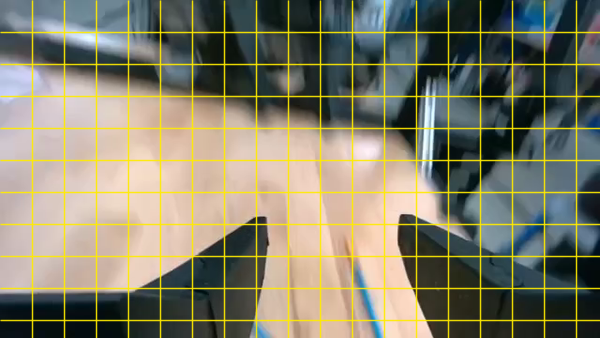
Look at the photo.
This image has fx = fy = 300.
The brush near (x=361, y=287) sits 285 mm from the camera.
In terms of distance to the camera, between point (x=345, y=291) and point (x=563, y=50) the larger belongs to point (x=563, y=50).
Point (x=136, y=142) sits 371 mm from the camera.
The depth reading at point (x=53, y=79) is 433 mm.
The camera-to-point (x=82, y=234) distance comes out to 256 mm.
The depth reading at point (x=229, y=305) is 69 mm.
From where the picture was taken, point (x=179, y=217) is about 297 mm away.
